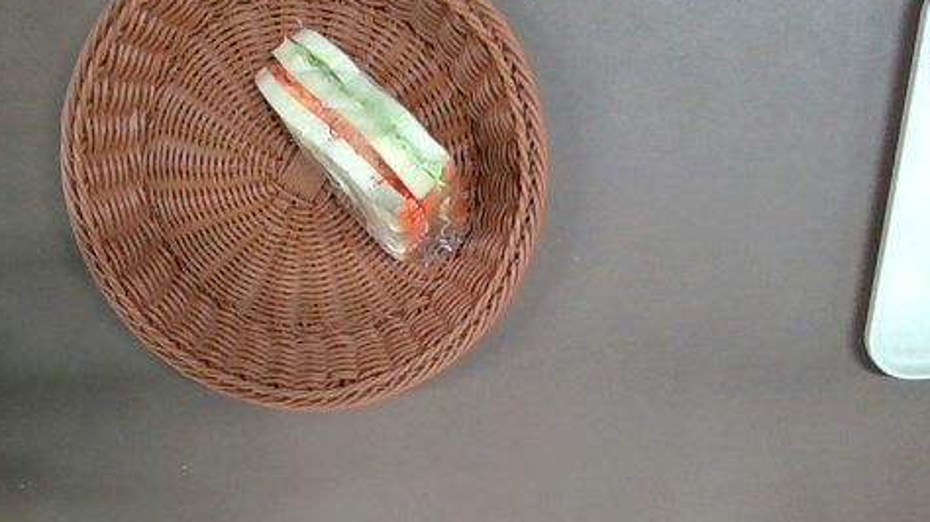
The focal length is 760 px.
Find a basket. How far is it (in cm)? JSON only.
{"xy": [220, 244], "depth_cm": 51.3}
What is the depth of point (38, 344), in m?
0.559
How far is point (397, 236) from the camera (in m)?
0.410
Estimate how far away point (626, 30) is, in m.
0.466
